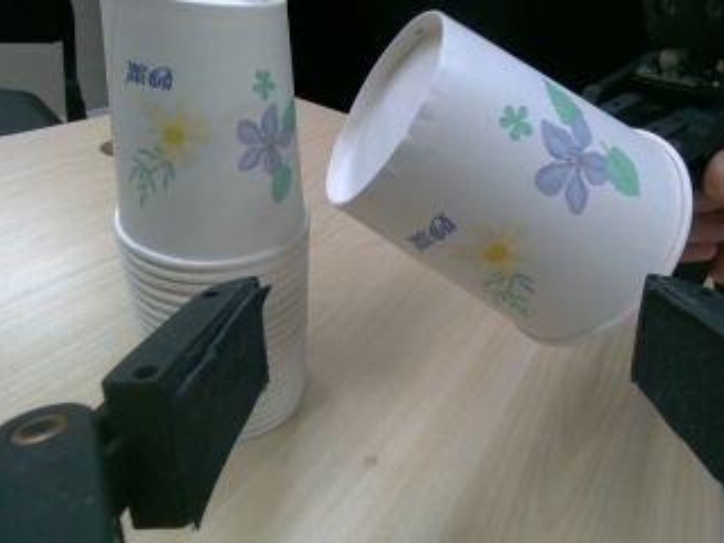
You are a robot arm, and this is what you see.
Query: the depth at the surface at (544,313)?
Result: 14.8 centimetres
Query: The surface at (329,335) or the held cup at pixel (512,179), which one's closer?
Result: the held cup at pixel (512,179)
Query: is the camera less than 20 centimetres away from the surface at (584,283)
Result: yes
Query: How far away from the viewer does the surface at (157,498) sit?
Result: 6.8 centimetres
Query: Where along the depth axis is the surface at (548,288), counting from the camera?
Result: 14.2 centimetres
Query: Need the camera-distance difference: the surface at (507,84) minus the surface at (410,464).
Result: -10.1 centimetres
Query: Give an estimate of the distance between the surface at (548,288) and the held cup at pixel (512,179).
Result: 3.6 centimetres
